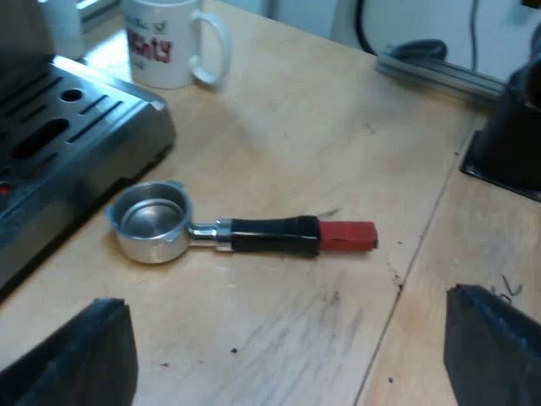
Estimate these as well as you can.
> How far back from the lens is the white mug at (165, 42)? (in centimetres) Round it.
52
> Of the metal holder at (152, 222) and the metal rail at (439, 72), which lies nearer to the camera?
metal holder
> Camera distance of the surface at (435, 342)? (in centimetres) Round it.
38
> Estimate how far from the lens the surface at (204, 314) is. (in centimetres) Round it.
38
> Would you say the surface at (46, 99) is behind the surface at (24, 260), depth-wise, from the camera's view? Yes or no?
yes
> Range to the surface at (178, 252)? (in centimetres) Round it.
40
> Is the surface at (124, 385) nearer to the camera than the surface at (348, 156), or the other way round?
surface at (124, 385)
